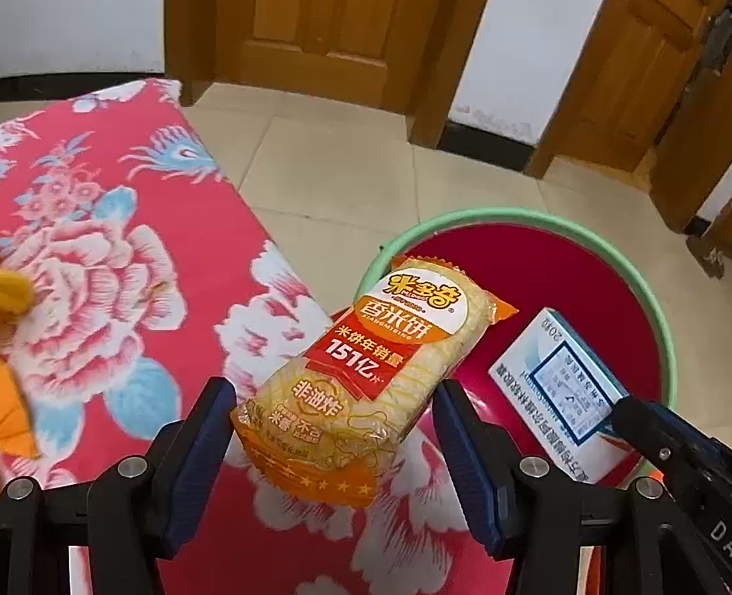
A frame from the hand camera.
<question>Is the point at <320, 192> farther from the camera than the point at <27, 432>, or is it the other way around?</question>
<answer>The point at <320, 192>.</answer>
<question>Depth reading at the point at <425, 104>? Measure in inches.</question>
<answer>Around 48.9 inches.</answer>
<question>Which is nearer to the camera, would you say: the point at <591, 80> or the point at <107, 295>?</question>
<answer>The point at <107, 295>.</answer>
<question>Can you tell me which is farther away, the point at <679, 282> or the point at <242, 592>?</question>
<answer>The point at <679, 282>.</answer>
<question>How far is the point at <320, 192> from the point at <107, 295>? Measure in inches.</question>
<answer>Around 38.3 inches.</answer>
